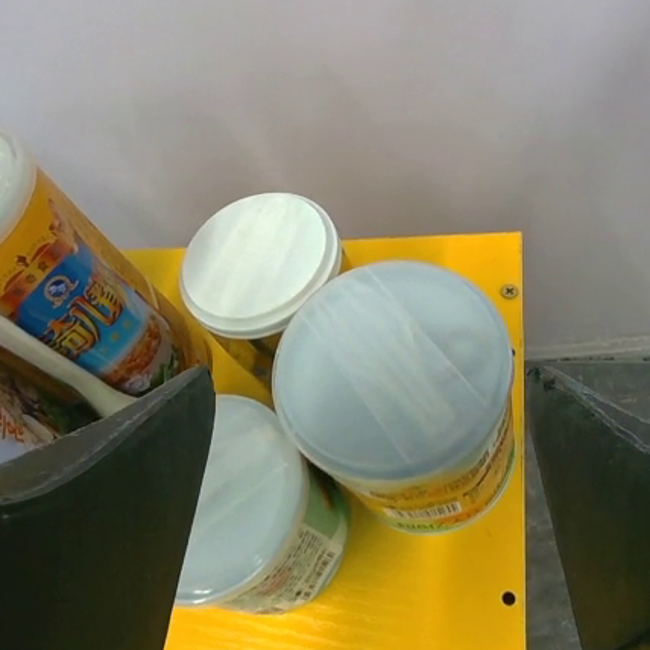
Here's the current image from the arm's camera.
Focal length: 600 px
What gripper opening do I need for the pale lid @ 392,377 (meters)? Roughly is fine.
0.07

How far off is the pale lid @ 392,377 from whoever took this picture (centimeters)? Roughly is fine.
18

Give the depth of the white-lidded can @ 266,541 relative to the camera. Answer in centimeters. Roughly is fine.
18

